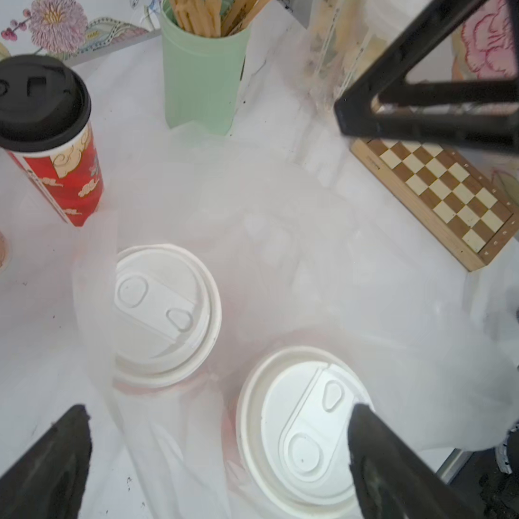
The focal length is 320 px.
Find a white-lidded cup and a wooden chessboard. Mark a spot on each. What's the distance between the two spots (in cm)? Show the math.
White-lidded cup: at (165, 294), depth ≈ 20.5 cm
Wooden chessboard: at (466, 211), depth ≈ 45.7 cm
Gap in the image plane ≈ 39.5 cm
Depth gap = 45.7 − 20.5 = 25.2 cm
Total distance = √(gap in the image plane² + depth gap²) = √(39.5² + 25.2²) = 46.9 cm
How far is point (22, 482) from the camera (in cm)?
6.6
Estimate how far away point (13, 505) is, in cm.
6.2
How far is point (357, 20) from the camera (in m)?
0.419
